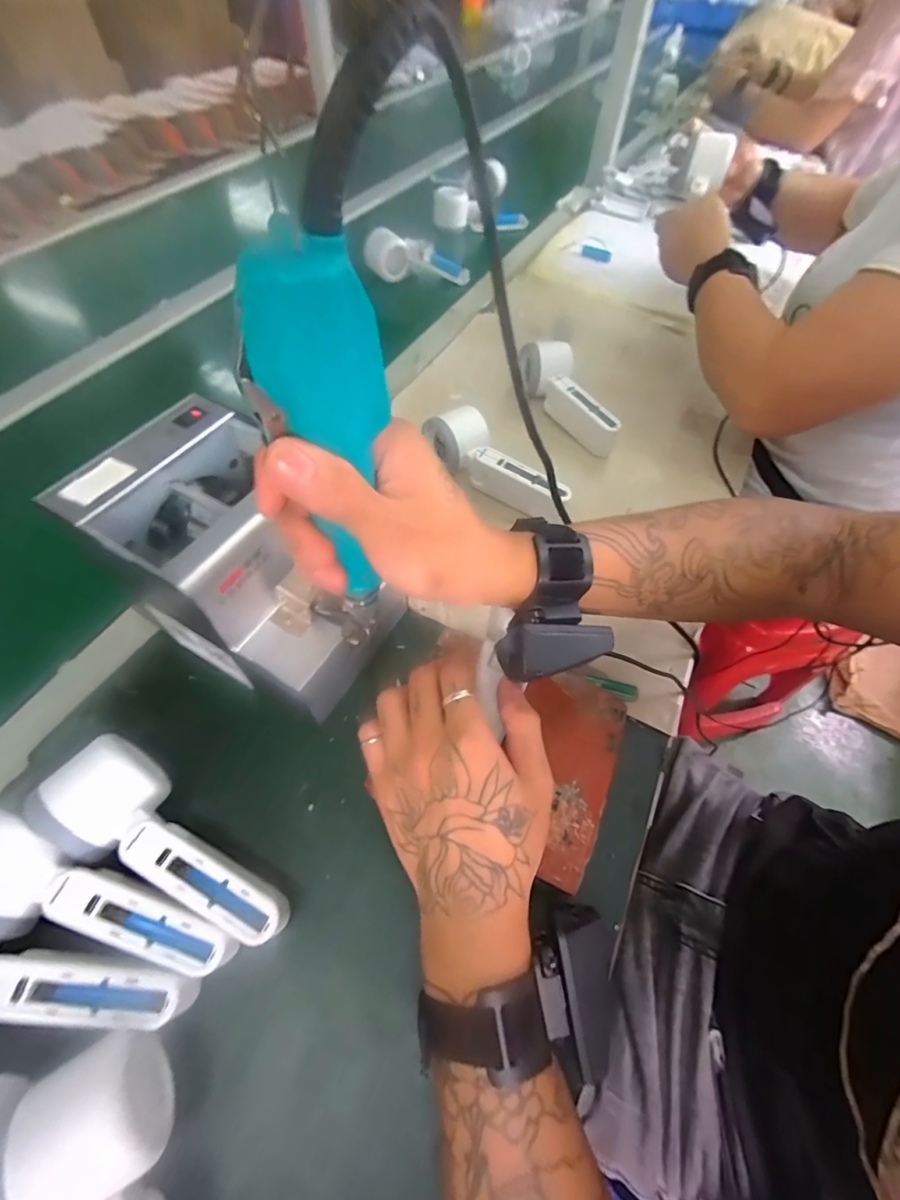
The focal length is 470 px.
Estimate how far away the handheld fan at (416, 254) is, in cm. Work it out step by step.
Edges: (363, 246), (469, 281)
Actual size ≈ 17.0 cm
Size in the image = √((469 − 363)² + (281 − 246)²) = 112 px
Depth = focal length × actual size / size in the image = 470 × 17.0 / 112 = 71.3 cm
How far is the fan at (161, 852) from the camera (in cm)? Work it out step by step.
Edges: (73, 756), (263, 944)
Actual size ≈ 16.2 cm
Size in the image = √((263 − 73)² + (944 − 756)²) = 267 px
Depth = focal length × actual size / size in the image = 470 × 16.2 / 267 = 28.5 cm
